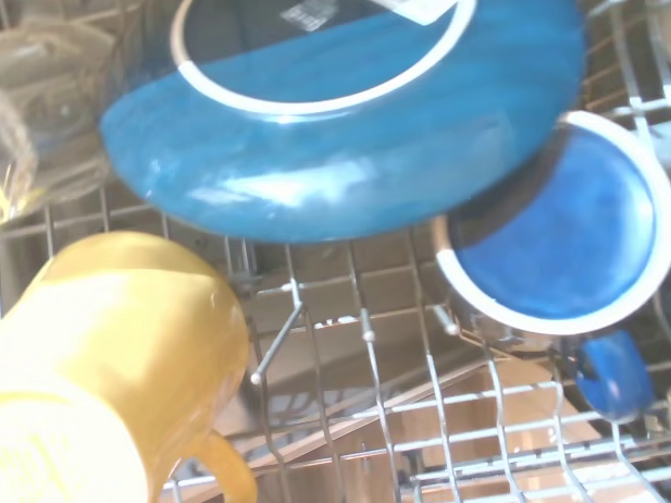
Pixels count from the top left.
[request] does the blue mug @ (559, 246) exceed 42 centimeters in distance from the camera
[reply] No.
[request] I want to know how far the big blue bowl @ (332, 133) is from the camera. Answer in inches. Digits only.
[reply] 9.1
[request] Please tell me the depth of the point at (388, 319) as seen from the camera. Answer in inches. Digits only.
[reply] 14.4
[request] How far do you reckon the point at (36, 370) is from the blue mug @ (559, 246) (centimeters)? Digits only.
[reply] 18.6
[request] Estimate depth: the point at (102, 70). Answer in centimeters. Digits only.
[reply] 29.7
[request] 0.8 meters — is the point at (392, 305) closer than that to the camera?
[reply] Yes.
